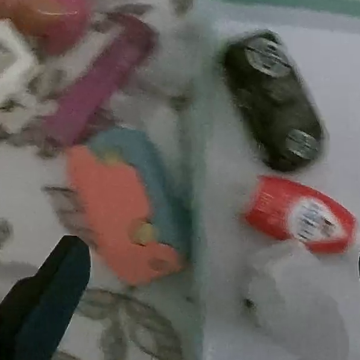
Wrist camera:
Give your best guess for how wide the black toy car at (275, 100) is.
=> Approx. 0.034 m
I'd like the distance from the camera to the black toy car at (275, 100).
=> Approx. 0.163 m
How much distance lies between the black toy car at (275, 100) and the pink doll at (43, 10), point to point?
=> Approx. 0.121 m
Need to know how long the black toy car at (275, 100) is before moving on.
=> Approx. 0.068 m
